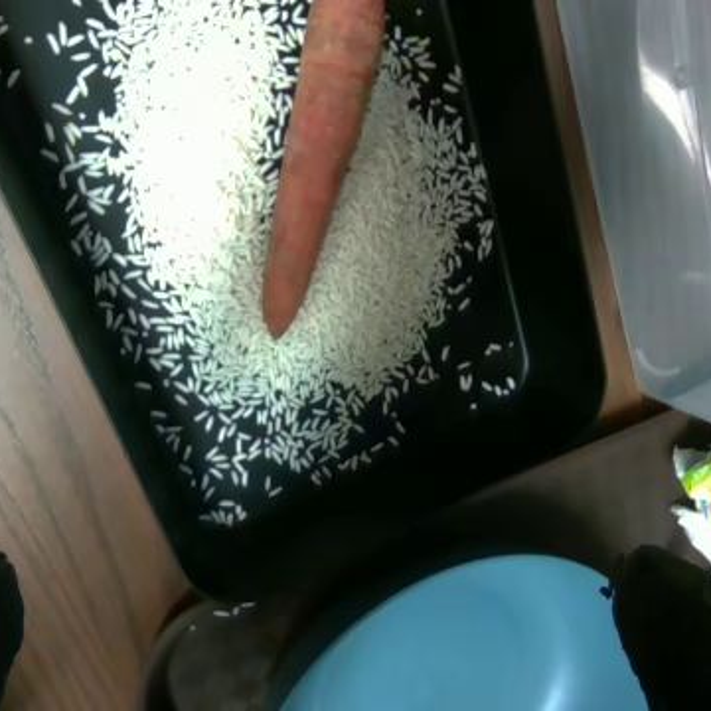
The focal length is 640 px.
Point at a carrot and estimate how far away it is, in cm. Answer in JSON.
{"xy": [340, 56], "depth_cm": 21.5}
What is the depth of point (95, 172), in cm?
22.5
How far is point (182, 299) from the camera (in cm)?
24.5
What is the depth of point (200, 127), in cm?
23.2
